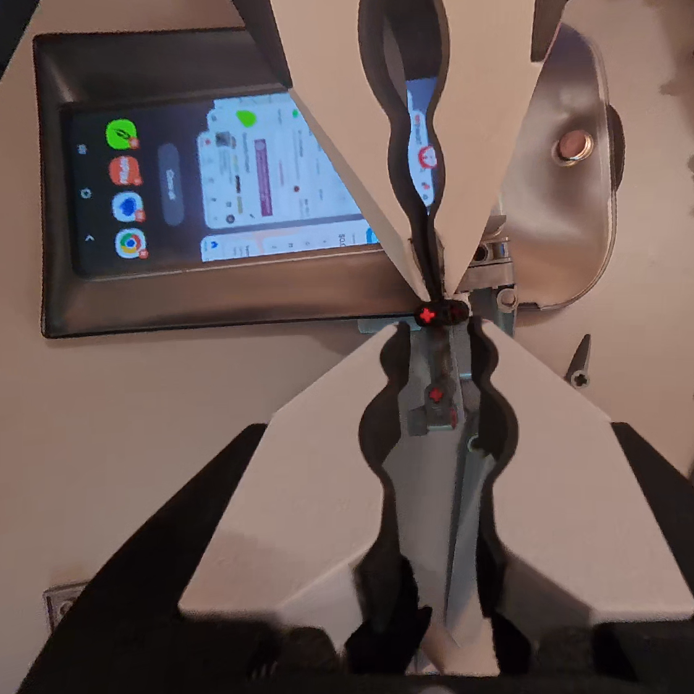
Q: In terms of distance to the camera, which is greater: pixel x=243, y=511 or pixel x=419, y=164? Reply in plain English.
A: Measured from the camera, the farther of pixel x=243, y=511 and pixel x=419, y=164 is pixel x=419, y=164.
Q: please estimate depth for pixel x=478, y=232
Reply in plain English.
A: The camera is separated from pixel x=478, y=232 by 0.131 m.
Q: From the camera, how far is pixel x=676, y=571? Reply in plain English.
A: Pixel x=676, y=571 lies at roughly 0.059 m from the camera.
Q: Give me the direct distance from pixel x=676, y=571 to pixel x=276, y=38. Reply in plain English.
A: Going straight from pixel x=676, y=571 to pixel x=276, y=38 covers 0.131 m.
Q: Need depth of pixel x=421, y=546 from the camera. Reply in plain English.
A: Seen from the camera, pixel x=421, y=546 lies at a depth of 0.184 m.
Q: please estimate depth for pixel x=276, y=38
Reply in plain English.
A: Pixel x=276, y=38 is at a depth of 0.121 m.
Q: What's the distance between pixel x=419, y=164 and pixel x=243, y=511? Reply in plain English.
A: The segment joining pixel x=419, y=164 and pixel x=243, y=511 has a length of 0.143 m.
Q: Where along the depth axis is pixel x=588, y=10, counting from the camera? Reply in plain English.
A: The camera's distance to pixel x=588, y=10 comes out to 0.195 m.
